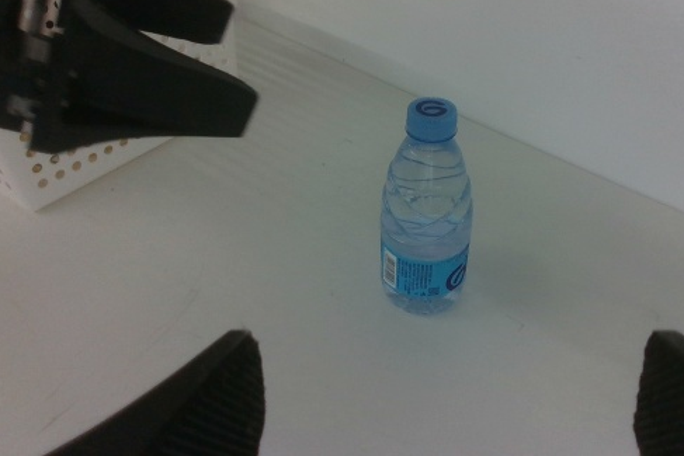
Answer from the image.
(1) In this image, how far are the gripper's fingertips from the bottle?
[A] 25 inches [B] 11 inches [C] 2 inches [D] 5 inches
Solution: B
